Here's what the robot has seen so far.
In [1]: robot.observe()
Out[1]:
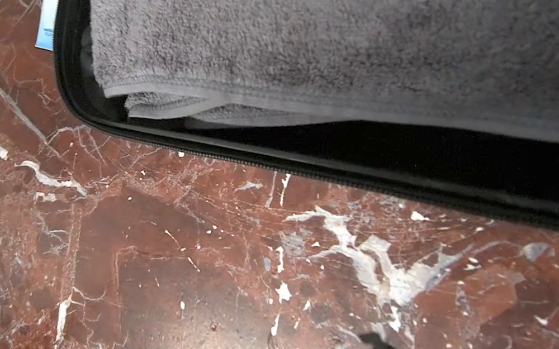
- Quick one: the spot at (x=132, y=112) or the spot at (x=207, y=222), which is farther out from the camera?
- The more distant is the spot at (x=207, y=222).
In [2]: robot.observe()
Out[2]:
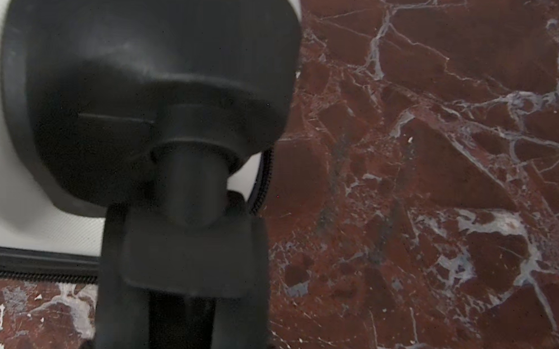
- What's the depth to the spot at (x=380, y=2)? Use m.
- Depth: 0.394 metres.
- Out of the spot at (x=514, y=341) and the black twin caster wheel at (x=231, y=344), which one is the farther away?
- the spot at (x=514, y=341)
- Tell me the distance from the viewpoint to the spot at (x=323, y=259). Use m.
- It's roughly 0.297 metres from the lens.
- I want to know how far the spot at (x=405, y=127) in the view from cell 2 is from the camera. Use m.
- 0.354 metres from the camera.
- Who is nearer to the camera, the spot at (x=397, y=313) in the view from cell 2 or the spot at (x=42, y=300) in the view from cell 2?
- That's the spot at (x=42, y=300) in the view from cell 2.
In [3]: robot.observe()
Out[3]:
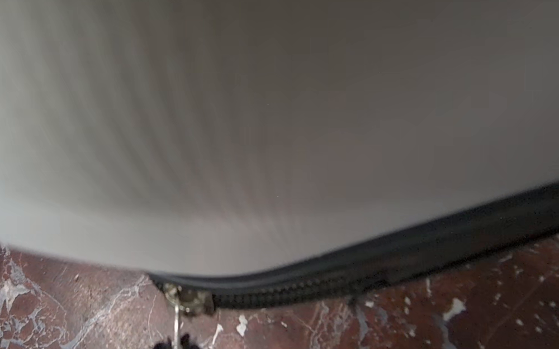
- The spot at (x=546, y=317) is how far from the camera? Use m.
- Approximately 0.190 metres.
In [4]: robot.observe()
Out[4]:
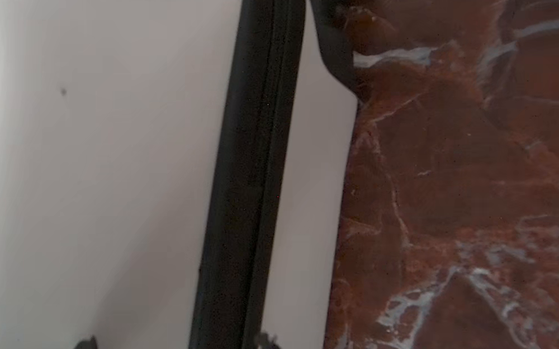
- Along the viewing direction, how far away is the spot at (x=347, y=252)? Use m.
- It's roughly 0.232 metres from the lens.
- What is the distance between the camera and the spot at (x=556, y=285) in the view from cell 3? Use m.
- Somewhere near 0.192 metres.
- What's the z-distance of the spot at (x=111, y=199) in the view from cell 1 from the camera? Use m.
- About 0.330 metres.
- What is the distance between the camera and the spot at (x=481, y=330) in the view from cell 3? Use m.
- I'd estimate 0.190 metres.
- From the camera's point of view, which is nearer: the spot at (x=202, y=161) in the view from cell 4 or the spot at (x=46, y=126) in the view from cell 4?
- It looks like the spot at (x=46, y=126) in the view from cell 4 is nearer.
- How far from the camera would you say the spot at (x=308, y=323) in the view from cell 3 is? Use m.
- It's about 0.196 metres away.
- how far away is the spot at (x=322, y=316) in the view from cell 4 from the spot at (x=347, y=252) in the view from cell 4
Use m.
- It's about 0.038 metres.
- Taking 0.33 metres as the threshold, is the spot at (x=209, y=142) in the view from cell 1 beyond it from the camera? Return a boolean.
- False
